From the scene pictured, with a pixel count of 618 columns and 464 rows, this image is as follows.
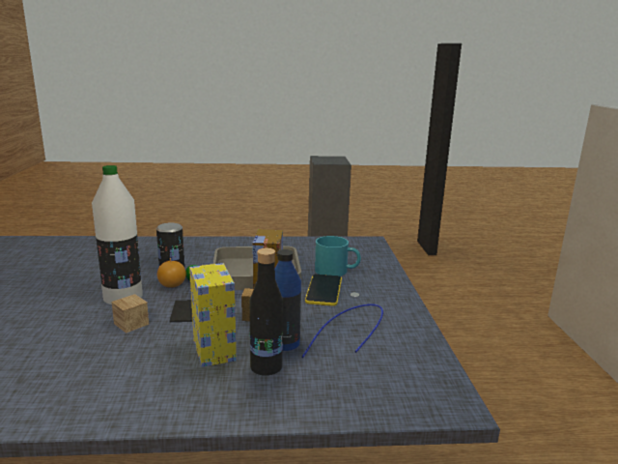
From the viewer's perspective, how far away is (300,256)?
1.473 metres

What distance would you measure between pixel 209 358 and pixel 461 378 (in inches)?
18.34

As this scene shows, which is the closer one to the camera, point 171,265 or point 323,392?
point 323,392

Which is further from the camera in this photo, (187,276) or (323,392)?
(187,276)

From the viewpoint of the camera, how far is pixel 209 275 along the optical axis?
943 millimetres

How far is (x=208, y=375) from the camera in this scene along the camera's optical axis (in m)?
0.926

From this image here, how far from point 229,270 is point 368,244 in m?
0.459

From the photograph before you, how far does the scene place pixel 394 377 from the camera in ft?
3.069

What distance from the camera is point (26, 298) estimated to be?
3.897ft

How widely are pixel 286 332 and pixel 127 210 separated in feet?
1.457

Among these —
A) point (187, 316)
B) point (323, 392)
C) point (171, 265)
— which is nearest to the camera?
point (323, 392)

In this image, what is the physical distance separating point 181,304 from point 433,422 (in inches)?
24.45

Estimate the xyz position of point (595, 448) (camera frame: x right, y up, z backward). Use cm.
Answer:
(92.9, -70.1, -166.0)

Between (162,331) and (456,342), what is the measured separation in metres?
1.541

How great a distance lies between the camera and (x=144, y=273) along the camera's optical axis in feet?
4.387

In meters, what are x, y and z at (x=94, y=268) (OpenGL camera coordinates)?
(-0.570, -0.096, -1.358)

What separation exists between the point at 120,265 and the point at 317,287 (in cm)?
46.3

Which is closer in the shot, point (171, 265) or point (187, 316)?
point (187, 316)

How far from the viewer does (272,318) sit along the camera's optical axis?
895mm

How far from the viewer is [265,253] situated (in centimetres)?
87.1

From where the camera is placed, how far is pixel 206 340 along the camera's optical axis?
3.065 ft

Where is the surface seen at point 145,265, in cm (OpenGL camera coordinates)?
(-44.3, -9.0, -138.5)

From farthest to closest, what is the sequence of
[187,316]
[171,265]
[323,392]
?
[171,265] > [187,316] > [323,392]
